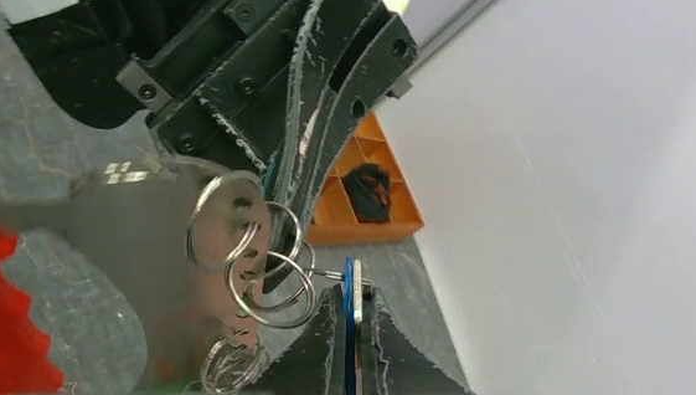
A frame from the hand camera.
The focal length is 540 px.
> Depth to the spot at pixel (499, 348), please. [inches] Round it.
33
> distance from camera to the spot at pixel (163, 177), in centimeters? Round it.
13
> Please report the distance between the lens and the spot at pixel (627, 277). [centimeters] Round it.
73
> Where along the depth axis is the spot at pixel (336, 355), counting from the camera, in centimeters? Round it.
10
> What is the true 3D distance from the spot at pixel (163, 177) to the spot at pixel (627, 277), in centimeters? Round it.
75
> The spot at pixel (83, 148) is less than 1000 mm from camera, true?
yes
